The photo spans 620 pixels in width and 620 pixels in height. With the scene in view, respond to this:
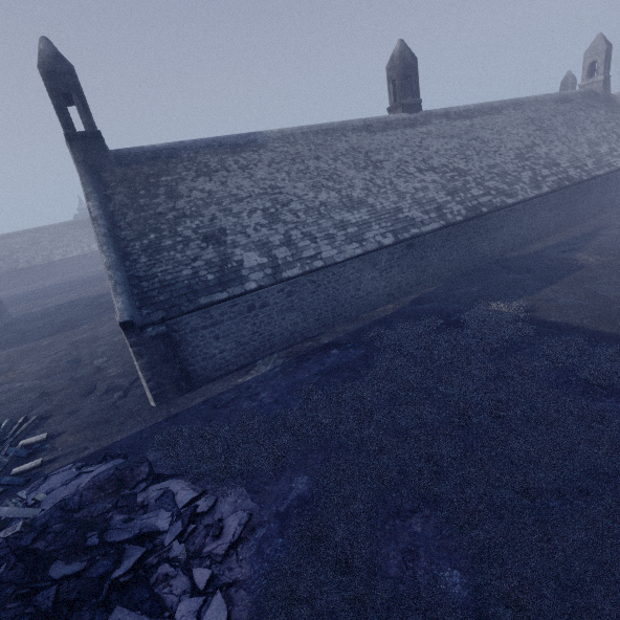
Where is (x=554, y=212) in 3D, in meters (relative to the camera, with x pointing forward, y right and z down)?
(21.53, 15.48, -6.18)

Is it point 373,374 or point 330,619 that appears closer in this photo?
point 330,619

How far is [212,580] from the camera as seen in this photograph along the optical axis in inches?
220

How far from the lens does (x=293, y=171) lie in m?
16.8

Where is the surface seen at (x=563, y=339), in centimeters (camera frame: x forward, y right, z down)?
(957, 723, 86)

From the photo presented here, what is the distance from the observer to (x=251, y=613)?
5.08m

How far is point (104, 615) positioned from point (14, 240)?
251 feet

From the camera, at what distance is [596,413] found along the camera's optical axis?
23.7ft

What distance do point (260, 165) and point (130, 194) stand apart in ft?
19.9

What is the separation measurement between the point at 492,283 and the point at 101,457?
673 inches

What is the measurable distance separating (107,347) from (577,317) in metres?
21.8

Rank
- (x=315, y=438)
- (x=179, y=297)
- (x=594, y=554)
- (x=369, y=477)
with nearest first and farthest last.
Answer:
(x=594, y=554) < (x=369, y=477) < (x=315, y=438) < (x=179, y=297)

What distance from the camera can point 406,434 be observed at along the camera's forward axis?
7549mm

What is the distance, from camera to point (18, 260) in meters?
58.3

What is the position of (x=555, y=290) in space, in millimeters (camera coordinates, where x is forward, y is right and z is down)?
(14053, 10221, -794)

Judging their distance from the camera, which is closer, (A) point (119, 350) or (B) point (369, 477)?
(B) point (369, 477)

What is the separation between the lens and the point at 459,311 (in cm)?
1398

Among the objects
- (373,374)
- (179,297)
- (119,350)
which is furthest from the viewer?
(119,350)

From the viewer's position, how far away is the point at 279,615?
188 inches

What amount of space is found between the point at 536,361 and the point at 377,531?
21.4 feet

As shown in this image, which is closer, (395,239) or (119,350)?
(395,239)

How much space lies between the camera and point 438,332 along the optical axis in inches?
497

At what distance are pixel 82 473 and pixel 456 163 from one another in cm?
2275
